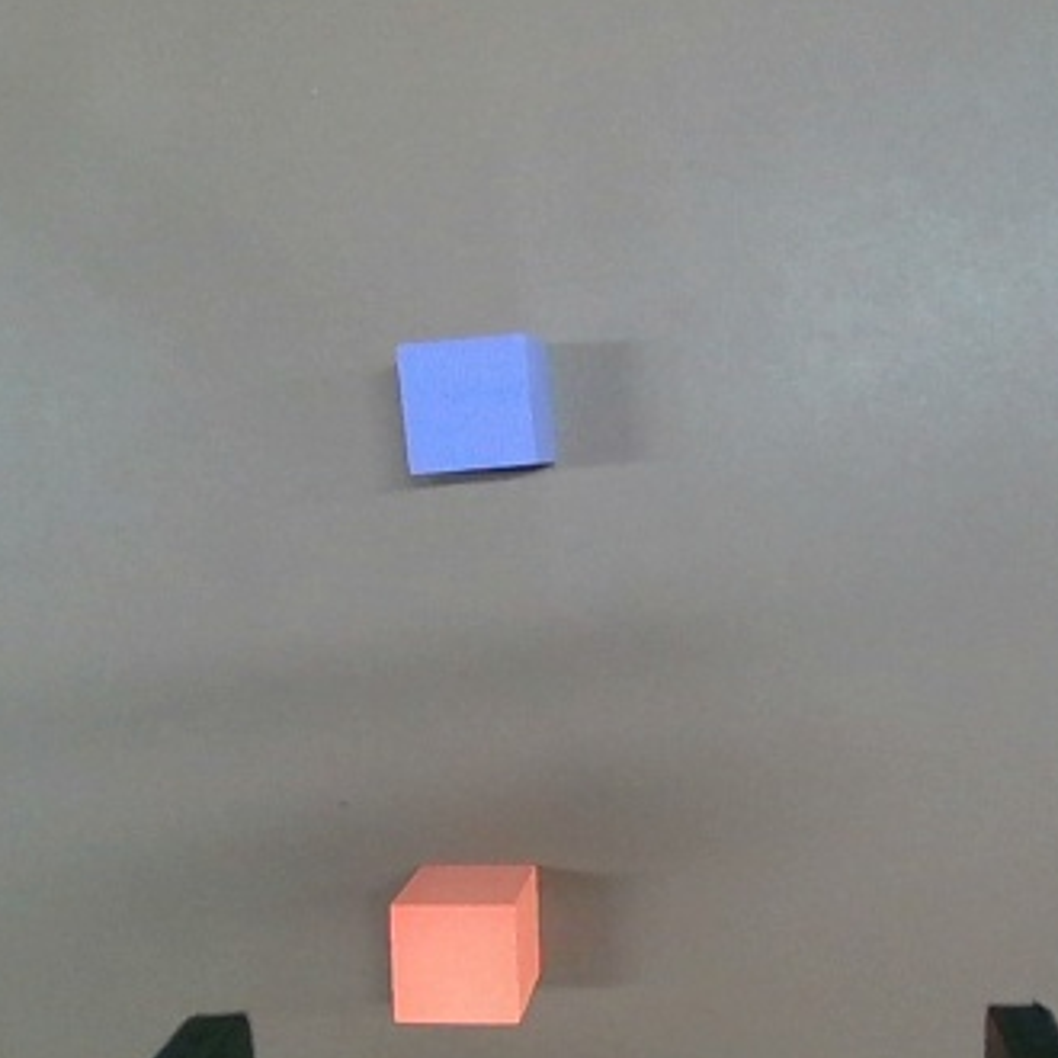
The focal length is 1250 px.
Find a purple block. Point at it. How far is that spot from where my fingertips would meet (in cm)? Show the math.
Where the fingertips would meet: at (622, 1030), depth ≈ 16.4 cm
Purple block: at (469, 408), depth ≈ 56.4 cm
Forward = object depth - fingertip depth = 56.4 - 16.4 = 40.0 cm
Right of the fingertips ≈ -9.5 cm
Down from the fingertips ≈ -13.7 cm
Total distance = √(forward² + right² + down²) = √(40.0² + (-9.5)² + (-13.7)²) = 43.3 cm
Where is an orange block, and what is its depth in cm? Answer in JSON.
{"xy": [463, 944], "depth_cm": 59.6}
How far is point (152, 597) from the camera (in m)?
0.644
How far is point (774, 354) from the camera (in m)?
0.615
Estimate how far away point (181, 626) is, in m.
0.645
